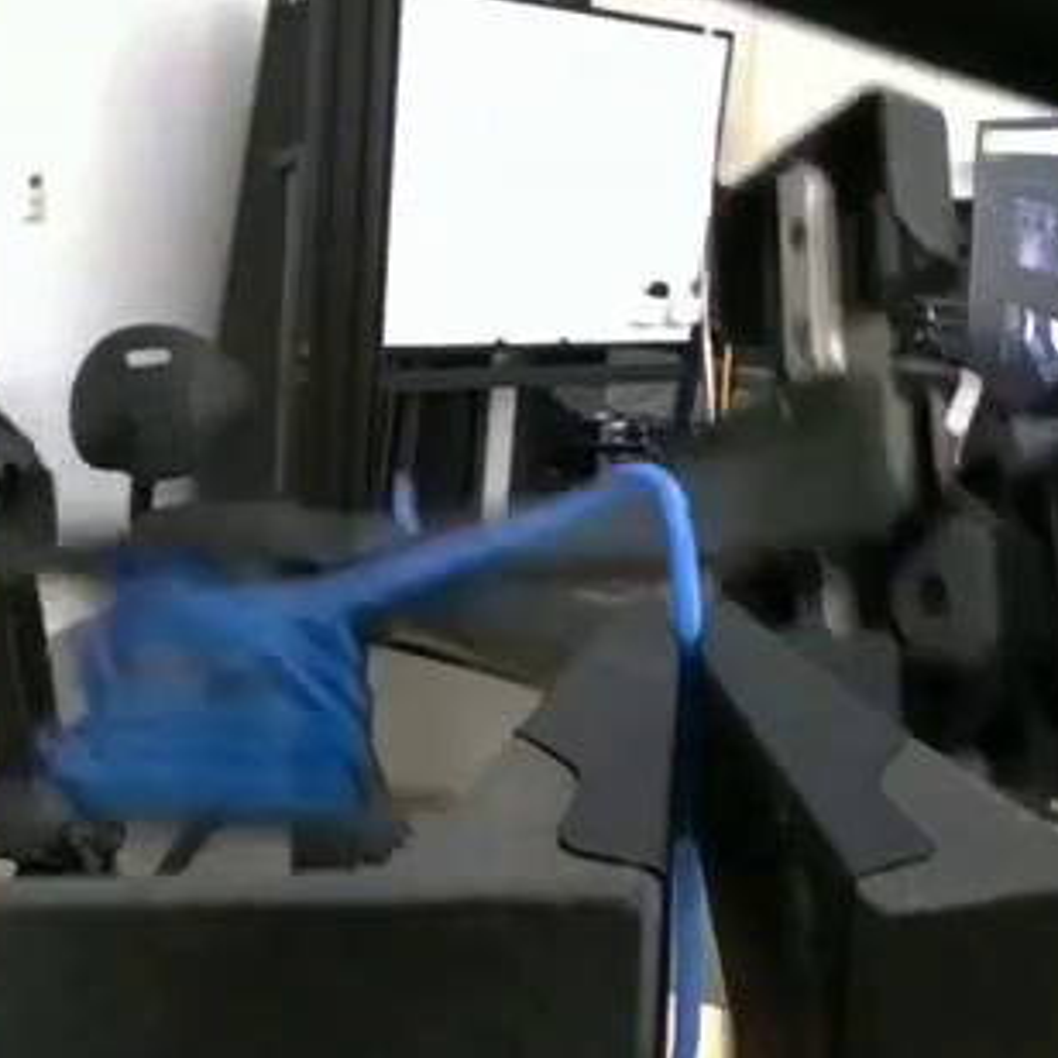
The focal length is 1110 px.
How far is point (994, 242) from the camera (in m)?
1.277
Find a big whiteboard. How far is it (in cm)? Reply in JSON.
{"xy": [561, 104], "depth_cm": 289.9}
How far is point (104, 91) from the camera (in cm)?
273.6
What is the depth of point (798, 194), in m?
0.220
